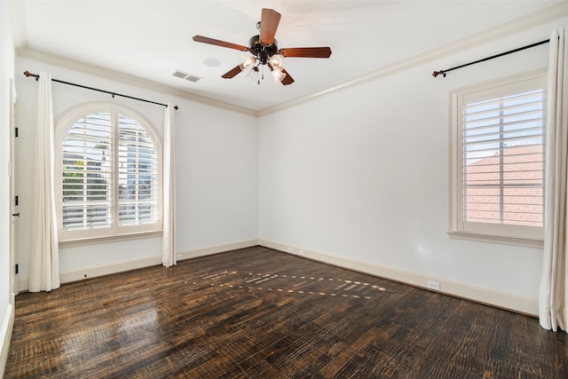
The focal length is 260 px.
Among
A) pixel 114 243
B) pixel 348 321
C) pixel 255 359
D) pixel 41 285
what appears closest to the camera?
pixel 255 359

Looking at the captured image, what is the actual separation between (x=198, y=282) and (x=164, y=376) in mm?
1825

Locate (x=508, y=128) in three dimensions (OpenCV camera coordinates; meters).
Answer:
(2.40, -0.66, 2.81)

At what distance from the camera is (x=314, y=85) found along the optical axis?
4.38m

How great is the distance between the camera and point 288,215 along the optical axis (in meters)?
5.29

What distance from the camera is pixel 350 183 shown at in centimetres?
425

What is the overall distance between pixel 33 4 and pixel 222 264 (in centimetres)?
387

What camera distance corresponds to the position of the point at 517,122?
109 inches

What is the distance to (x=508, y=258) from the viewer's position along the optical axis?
9.29 feet

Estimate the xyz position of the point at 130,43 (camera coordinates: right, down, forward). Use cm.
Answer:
(-186, -176, 316)

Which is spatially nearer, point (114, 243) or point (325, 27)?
point (325, 27)

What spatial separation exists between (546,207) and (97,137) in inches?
214

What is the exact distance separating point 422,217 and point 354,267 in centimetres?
131

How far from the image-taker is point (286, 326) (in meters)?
2.51

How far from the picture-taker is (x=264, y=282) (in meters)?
3.65

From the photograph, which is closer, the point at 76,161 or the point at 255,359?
the point at 255,359

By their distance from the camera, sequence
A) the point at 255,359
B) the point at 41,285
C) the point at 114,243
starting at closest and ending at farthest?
the point at 255,359
the point at 41,285
the point at 114,243

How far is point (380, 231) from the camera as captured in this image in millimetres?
3861

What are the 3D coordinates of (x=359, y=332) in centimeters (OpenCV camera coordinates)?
(70, 131, 240)

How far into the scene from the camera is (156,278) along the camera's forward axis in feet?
12.5

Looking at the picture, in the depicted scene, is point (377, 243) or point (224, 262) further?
point (224, 262)

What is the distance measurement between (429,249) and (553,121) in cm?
182

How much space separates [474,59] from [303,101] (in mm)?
2653
